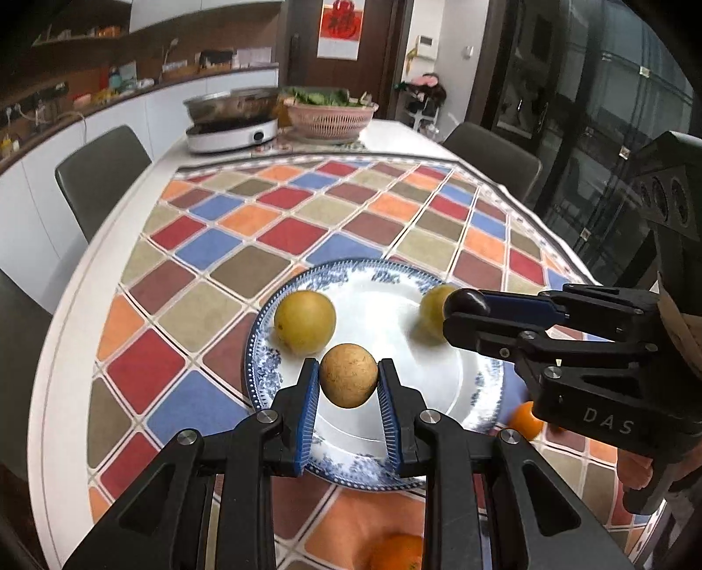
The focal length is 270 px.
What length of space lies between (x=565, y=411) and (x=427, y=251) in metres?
0.286

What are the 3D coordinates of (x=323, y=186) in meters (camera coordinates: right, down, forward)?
(-0.041, -0.187, 0.422)

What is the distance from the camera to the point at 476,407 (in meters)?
0.184

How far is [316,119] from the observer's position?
1.694 ft

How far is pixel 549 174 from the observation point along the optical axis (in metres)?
1.032

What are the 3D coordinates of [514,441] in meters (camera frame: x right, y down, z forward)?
(0.048, 0.041, 0.059)

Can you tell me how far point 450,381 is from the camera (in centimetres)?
20.6

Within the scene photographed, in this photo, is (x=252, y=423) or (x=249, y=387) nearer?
(x=252, y=423)

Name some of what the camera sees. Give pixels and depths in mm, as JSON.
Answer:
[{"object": "tan fruit", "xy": [348, 375], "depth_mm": 102}, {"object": "plate", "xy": [482, 381], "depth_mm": 199}]

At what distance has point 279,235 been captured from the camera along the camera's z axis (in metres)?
0.319

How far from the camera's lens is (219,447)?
0.212ft

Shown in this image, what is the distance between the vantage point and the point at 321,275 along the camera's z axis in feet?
0.853

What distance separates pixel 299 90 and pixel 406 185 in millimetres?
455

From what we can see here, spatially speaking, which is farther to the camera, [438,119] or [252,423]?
[438,119]

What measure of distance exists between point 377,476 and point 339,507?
3.4 centimetres

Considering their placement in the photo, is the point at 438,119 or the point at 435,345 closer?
the point at 435,345

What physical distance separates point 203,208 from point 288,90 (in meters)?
0.490

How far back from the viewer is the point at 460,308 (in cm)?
12.9
